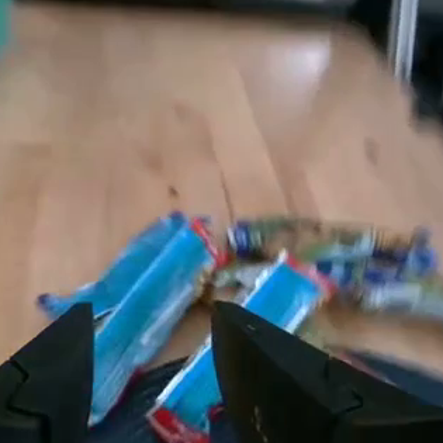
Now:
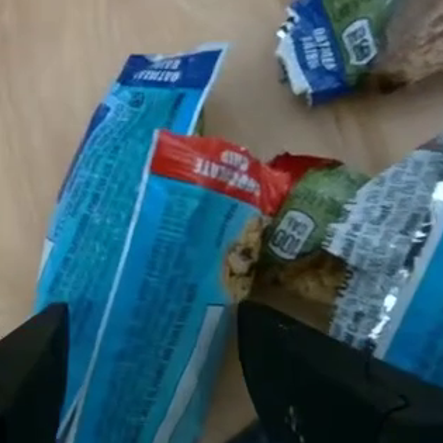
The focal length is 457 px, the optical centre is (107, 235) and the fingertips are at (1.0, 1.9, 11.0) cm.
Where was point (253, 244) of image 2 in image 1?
[209, 274]
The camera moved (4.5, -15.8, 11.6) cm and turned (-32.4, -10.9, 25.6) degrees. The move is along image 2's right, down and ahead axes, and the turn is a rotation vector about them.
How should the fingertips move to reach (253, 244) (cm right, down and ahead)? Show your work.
Same point in image 1: (209, 274)
Lens distortion: small
Corrected for the turn = (209, 274) rotated by (32.4, 10.9, -25.6) degrees = (271, -89)
Parallax in y = -89 − 244 = -333 px
Pixels from centre = -89 − 235 = -324 px
Depth = (focal length × move down − pixels from centre × move ahead) / parallax = (457 × (-15.8) − (-324) × 11.6) / (-333) = (-7220.6 − (-3758.4)) / (-333) = -3462.2 / (-333) = 10.4 cm
Right of the camera = (x − centre x) × depth / focal length = (253 − 107) × 10.4 / 457 = 3.3 cm
Down from the camera = (y − centre y) × depth / focal length = (244 − 235) × 10.4 / 457 = 0.2 cm
Offset = (right, down, depth) − fingertips = (3.3, 0.2, 10.4) − (1.0, 1.9, 11.0) = (2.3, -1.7, -0.6) cm
Between the fingers? maybe
